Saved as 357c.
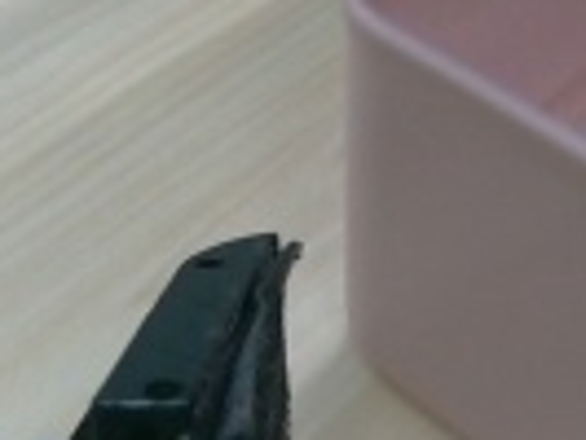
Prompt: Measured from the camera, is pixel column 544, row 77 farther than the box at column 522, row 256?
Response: Yes

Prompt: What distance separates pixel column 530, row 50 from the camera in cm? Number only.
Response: 28.8

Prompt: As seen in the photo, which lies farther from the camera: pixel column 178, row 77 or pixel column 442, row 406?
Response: pixel column 178, row 77

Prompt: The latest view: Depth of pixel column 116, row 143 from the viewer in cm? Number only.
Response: 33.3

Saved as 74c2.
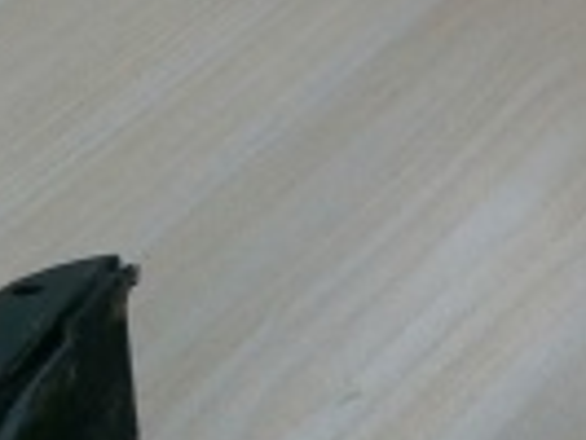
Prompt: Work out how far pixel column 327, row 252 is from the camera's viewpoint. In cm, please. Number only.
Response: 18.6

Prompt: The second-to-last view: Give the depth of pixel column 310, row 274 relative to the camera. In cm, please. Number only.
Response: 29.6

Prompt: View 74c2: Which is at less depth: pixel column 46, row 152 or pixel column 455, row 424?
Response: pixel column 455, row 424

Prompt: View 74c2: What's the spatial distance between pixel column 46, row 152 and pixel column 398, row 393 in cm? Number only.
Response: 9.2

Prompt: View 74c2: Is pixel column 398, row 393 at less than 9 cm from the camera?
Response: No

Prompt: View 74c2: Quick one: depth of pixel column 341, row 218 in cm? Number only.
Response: 19.1

